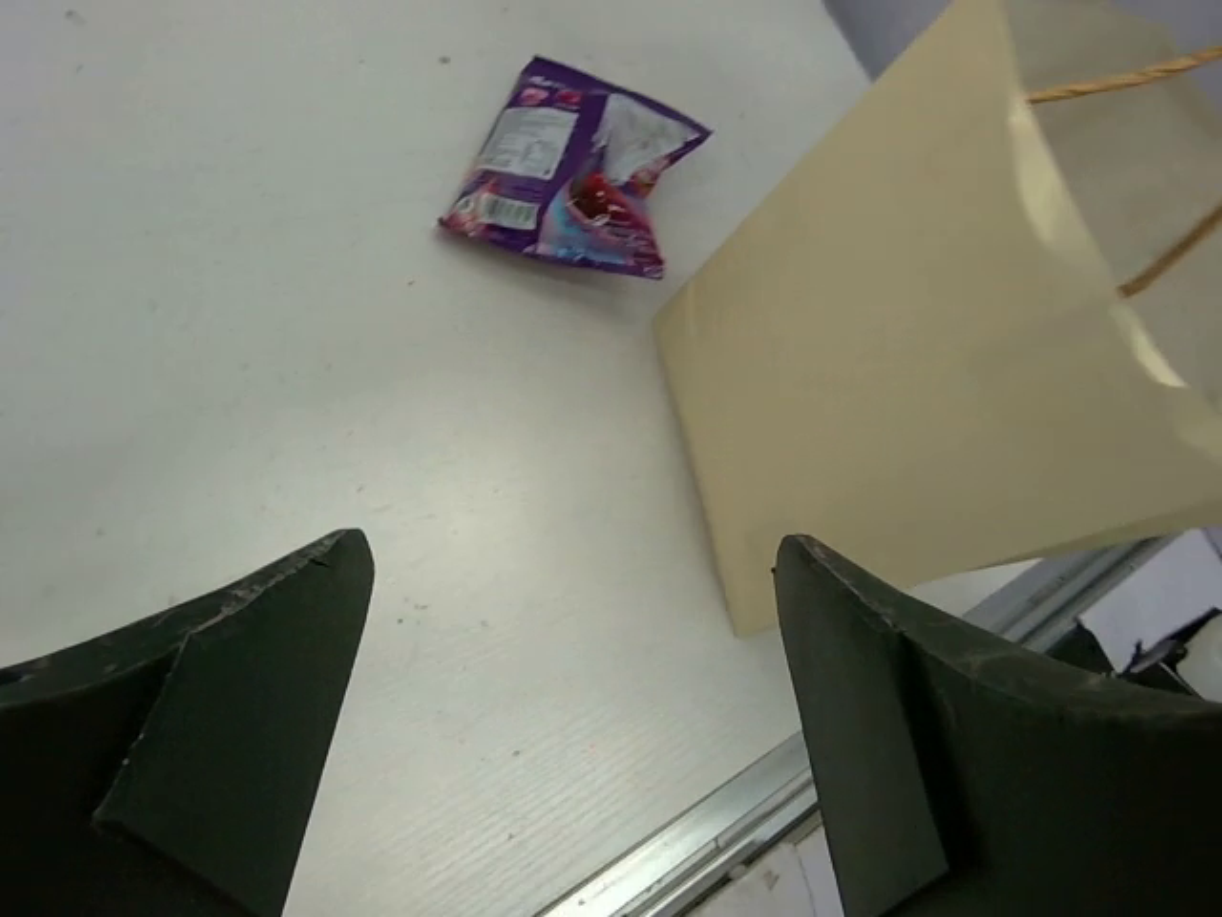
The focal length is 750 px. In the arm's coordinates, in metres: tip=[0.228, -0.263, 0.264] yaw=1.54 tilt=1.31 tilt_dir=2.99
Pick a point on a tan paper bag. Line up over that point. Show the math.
Tan paper bag: at (919, 381)
Going straight down, the gripper lands at: (381, 683)
Error right in the picture ≈ 0.160 m
Error up in the picture ≈ 0.099 m
Picture right, in the arm's axes = (cos(yaw), sin(yaw)) = (cos(1.54), sin(1.54)) = (0.031, 1.000)
Picture up, in the arm's axes = (-sin(yaw), cos(yaw)) = (-1.000, 0.031)
Move = error right × picture right + error up × picture up = 0.160 × (0.031, 1.000) + 0.099 × (-1.000, 0.031) = (-0.094, 0.163) m
New position = tip + move = (0.228, -0.263) + (-0.094, 0.163) = (0.134, -0.100) m
Length of the move = √((-0.094)² + 0.163²) = 0.188 m
Already lined up (within 0.02 m)? 0.188 ≥ 0.02, so no
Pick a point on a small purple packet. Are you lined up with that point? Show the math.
Small purple packet: at (579, 148)
Going straight down, the gripper lands at: (381, 683)
Error right in the picture ≈ 0.072 m
Error up in the picture ≈ 0.314 m
Picture right, in the arm's axes = (cos(yaw), sin(yaw)) = (cos(1.54), sin(1.54)) = (0.031, 1.000)
Picture up, in the arm's axes = (-sin(yaw), cos(yaw)) = (-1.000, 0.031)
Move = error right × picture right + error up × picture up = 0.072 × (0.031, 1.000) + 0.314 × (-1.000, 0.031) = (-0.312, 0.082) m
New position = tip + move = (0.228, -0.263) + (-0.312, 0.082) = (-0.084, -0.181) m
Length of the move = √((-0.312)² + 0.082²) = 0.323 m
Lined up (within 0.02 m)? 0.323 ≥ 0.02, so no
